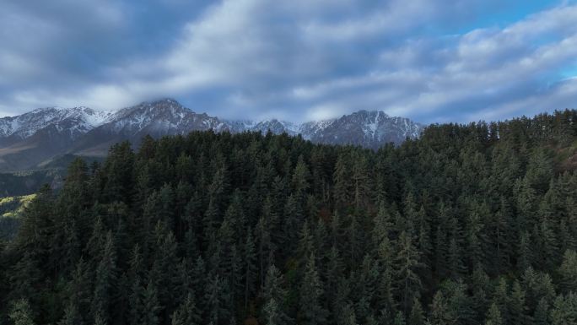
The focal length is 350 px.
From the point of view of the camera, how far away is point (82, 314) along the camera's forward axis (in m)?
48.7

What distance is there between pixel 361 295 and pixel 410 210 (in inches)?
881

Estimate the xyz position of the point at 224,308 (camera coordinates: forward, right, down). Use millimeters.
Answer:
(55688, -10024, 22968)

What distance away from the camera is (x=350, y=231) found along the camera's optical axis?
228 ft

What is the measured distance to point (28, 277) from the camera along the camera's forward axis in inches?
1996

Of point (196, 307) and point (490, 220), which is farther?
point (490, 220)

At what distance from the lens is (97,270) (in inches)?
2016

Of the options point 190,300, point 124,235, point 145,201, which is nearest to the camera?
point 190,300

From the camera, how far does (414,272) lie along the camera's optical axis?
2594 inches

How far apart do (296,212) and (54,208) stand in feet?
147

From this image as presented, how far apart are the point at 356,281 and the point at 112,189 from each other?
51.3 meters

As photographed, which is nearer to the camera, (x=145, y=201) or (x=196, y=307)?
(x=196, y=307)

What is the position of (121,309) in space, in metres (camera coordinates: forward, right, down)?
(52.44, -24.82, 21.75)

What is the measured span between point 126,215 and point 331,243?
131 feet

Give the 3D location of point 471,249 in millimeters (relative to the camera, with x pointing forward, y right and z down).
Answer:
(70750, 36518, 17374)

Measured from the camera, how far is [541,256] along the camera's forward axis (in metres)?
76.6

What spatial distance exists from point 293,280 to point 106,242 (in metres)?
31.6

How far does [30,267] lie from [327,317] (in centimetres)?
4560

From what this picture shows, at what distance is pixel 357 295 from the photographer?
193ft

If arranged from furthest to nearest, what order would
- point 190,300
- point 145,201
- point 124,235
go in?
point 145,201 → point 124,235 → point 190,300

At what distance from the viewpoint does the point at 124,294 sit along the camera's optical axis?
52000mm

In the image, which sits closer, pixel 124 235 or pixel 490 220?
pixel 124 235

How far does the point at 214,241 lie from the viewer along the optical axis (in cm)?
6469
